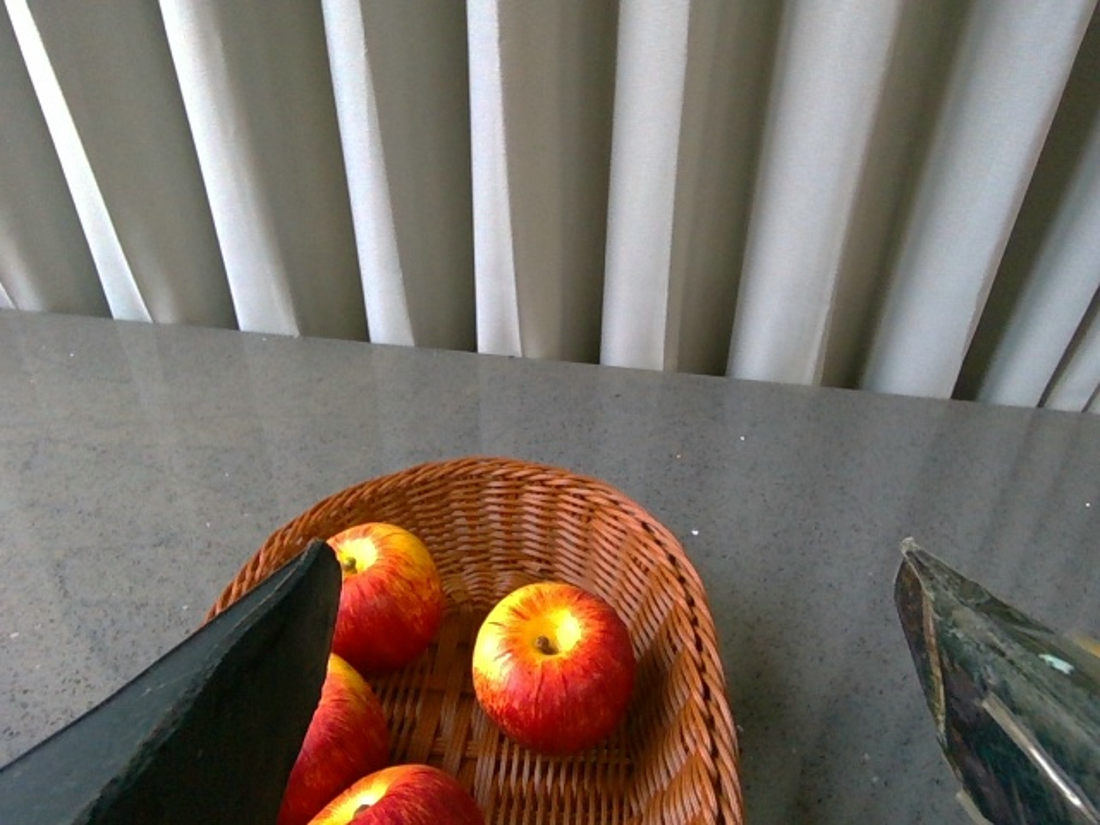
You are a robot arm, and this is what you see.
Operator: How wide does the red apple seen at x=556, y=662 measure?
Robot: Somewhere near 69 millimeters.
